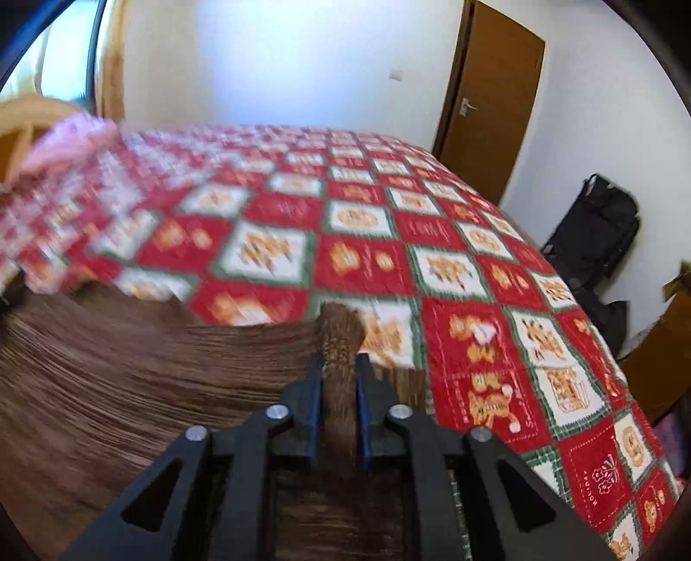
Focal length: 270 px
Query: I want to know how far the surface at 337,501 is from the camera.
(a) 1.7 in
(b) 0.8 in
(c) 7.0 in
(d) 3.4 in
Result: d
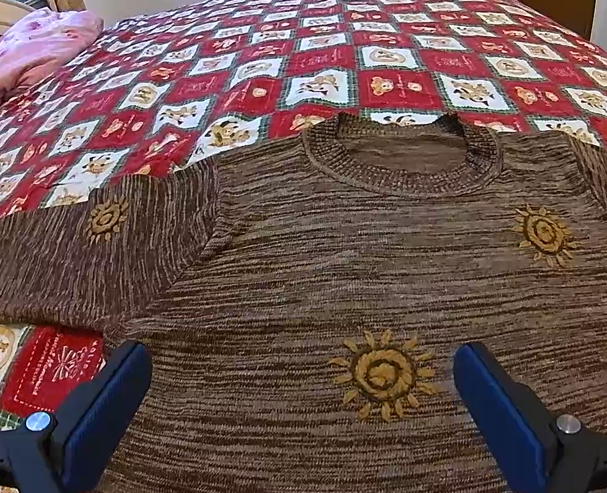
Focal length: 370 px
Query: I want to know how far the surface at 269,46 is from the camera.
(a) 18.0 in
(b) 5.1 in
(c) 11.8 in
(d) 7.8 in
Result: a
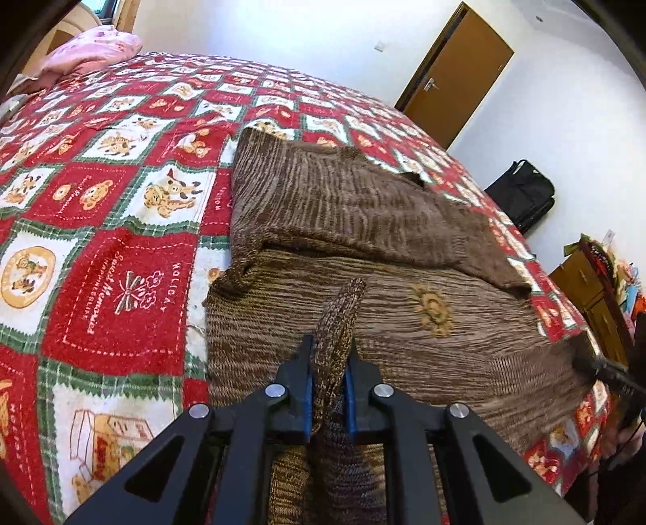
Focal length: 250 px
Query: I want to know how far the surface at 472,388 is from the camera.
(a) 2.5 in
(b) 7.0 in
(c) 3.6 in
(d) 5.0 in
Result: d
